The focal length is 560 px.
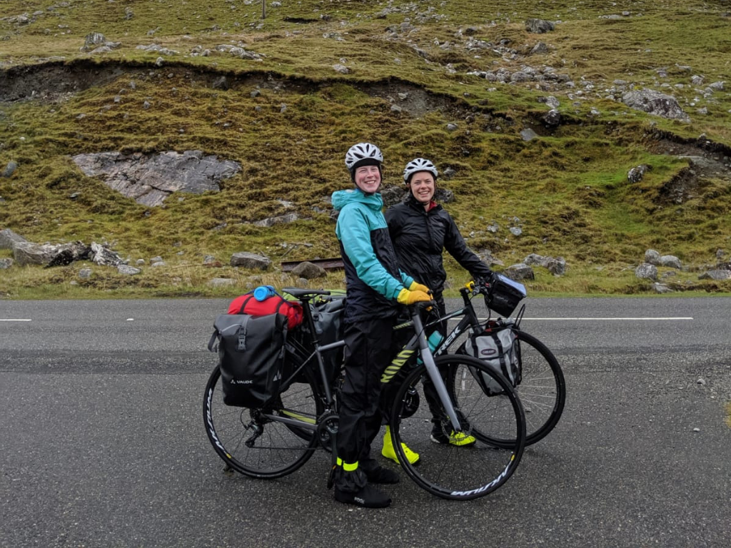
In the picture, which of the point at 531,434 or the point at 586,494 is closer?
the point at 586,494

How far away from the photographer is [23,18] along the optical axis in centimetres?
5953

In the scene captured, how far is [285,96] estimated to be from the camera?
1268 inches

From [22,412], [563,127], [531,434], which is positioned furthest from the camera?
[563,127]

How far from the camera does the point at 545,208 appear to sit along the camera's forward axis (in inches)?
933

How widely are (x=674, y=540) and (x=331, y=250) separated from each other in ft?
56.0

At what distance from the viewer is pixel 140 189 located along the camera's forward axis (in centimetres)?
2578

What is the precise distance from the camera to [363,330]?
13.2ft

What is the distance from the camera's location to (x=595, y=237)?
72.0 feet

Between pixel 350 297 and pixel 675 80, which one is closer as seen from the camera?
pixel 350 297

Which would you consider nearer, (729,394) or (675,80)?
(729,394)

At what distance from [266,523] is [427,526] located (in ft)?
3.58

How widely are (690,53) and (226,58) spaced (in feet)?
113

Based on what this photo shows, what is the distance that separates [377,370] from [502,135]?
90.5 feet

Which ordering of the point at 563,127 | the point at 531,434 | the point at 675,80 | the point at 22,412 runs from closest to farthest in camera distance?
1. the point at 531,434
2. the point at 22,412
3. the point at 563,127
4. the point at 675,80

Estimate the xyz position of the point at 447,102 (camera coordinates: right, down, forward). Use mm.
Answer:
(4683, -9751, 32062)

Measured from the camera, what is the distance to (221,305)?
41.3 feet

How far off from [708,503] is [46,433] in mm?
5570

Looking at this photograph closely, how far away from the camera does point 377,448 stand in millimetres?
4965

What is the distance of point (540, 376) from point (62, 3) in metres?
78.6

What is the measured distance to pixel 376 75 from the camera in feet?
110

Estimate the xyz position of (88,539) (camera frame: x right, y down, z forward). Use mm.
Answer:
(-1794, 1724, 3660)

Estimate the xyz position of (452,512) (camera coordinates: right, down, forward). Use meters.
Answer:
(0.60, 1.66, 3.91)
